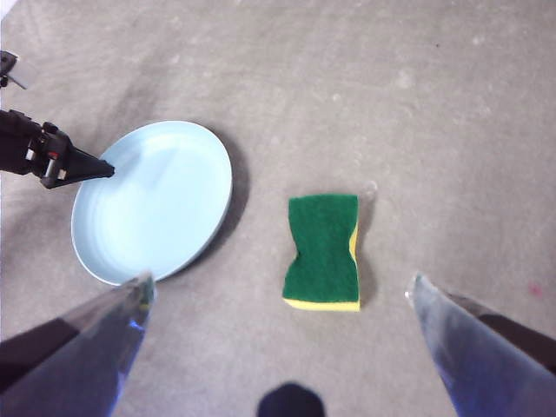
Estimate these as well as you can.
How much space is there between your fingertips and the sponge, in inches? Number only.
8.2
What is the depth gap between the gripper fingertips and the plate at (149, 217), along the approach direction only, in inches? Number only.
11.9
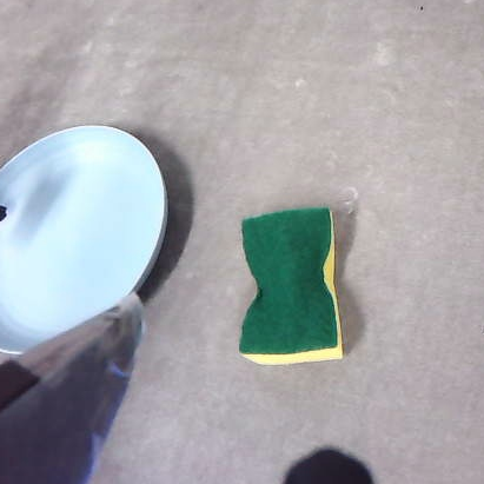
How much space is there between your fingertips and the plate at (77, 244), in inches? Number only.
14.9
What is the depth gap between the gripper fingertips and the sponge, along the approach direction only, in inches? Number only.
8.3
